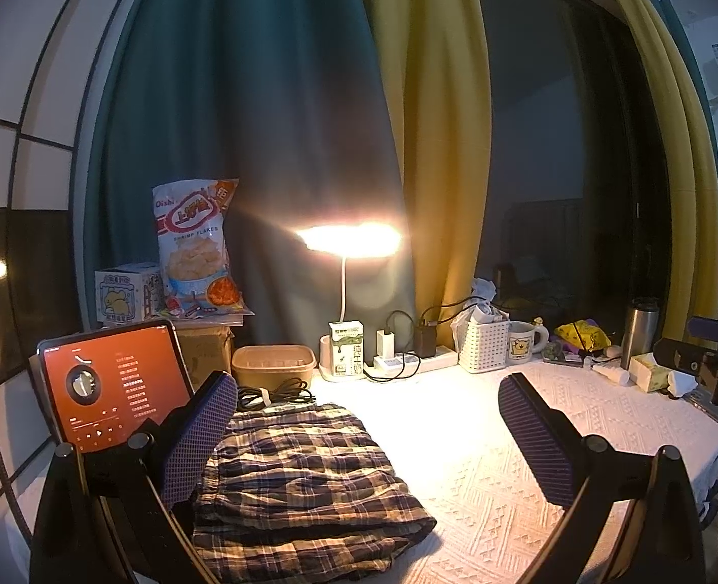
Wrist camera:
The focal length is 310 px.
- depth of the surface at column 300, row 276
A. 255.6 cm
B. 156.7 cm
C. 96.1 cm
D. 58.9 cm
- D. 58.9 cm
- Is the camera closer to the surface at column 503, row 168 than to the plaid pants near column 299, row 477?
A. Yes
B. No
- B. No
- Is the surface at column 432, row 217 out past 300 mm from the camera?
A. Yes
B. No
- A. Yes
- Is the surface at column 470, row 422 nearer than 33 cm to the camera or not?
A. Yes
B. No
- B. No
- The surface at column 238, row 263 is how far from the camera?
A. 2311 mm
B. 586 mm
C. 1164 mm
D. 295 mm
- B. 586 mm
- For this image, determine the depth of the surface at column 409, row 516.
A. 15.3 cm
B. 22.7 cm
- B. 22.7 cm
